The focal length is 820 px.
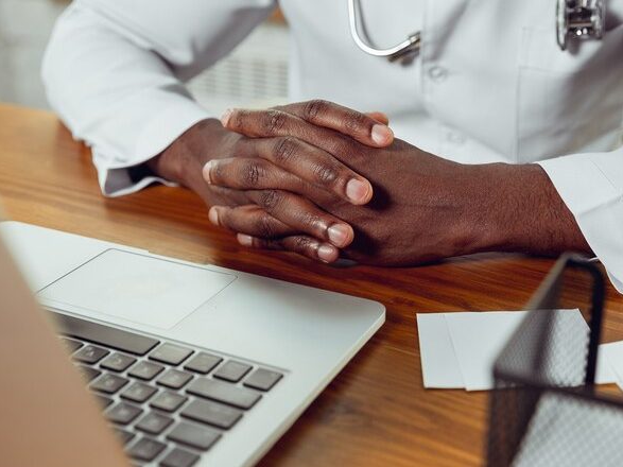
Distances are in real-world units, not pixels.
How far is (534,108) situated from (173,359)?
678 mm

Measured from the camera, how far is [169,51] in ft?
3.77

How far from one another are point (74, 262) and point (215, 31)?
0.57 metres

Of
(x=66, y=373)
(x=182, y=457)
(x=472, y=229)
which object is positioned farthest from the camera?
(x=472, y=229)

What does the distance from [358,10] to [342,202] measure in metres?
0.41

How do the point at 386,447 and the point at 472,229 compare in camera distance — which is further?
the point at 472,229

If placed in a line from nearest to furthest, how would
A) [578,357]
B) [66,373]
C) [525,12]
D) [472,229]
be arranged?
[66,373] < [578,357] < [472,229] < [525,12]

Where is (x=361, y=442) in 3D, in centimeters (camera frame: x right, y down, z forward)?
(3, 12, 49)

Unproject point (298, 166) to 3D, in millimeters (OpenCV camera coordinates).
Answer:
(-11, -60, 733)

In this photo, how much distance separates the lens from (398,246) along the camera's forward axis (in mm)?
709

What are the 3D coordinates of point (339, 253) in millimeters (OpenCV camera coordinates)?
(24, 17, 716)

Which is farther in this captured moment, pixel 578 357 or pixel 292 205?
pixel 292 205

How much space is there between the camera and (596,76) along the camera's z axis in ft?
3.39

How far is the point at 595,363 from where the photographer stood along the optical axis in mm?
489

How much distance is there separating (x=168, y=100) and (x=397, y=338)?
50cm

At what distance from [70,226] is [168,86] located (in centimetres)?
29

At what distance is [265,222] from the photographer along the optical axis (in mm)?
744

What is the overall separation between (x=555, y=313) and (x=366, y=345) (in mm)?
145

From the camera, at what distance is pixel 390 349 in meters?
0.58

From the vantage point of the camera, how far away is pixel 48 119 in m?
1.11

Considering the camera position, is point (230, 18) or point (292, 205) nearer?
point (292, 205)

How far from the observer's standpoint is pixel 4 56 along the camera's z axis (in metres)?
3.11

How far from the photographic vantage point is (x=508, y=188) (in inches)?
28.6
